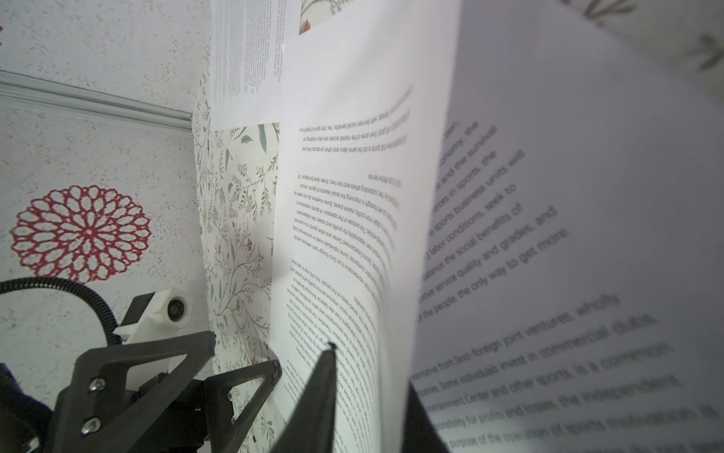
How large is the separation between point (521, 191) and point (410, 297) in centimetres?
6.0

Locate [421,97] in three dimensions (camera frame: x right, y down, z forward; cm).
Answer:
(2.6, -4.9, 10.8)

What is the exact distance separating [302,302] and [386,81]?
0.152 m

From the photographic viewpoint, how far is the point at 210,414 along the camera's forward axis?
8.51 inches

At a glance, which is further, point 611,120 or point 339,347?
point 339,347

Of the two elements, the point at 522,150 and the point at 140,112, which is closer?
the point at 522,150

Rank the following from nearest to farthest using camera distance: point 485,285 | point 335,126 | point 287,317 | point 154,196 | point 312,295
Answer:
1. point 485,285
2. point 335,126
3. point 312,295
4. point 287,317
5. point 154,196

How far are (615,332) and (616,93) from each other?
0.188 feet

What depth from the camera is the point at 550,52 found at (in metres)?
0.074

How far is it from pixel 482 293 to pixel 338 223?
0.291ft

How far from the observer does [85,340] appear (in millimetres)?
420

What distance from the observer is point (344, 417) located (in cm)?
15.6

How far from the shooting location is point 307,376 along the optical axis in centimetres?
19.1

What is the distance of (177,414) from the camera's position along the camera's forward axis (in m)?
0.202

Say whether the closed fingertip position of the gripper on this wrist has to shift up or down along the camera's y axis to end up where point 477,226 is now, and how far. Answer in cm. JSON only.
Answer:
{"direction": "up", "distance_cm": 4.9}

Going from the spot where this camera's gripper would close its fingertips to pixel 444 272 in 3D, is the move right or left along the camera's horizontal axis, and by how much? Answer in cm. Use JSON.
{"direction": "right", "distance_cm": 3.5}

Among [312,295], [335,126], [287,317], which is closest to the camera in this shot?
[335,126]

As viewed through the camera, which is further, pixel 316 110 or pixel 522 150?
pixel 316 110

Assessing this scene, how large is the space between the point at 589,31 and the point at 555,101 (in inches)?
0.66

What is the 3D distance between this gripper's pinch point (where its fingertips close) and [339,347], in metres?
0.068

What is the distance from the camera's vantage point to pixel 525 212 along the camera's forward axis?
0.080m

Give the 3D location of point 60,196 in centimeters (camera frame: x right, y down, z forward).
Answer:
(-52.8, -3.9, 44.7)

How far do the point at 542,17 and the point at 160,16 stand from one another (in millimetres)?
555

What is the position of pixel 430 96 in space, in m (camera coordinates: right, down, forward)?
(0.029, -0.048, 0.105)

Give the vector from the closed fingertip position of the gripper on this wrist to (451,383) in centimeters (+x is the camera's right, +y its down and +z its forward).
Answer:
(3.8, 1.0, 0.6)

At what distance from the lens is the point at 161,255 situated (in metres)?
0.512

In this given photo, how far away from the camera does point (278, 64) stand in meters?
0.216
